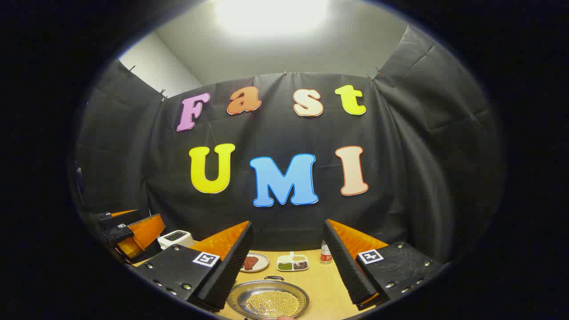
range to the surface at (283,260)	0.583 m.
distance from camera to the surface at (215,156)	0.768 m.
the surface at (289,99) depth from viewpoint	0.801 m.
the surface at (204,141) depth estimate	0.779 m.
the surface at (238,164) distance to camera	0.759 m.
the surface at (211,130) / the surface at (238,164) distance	0.326 m.
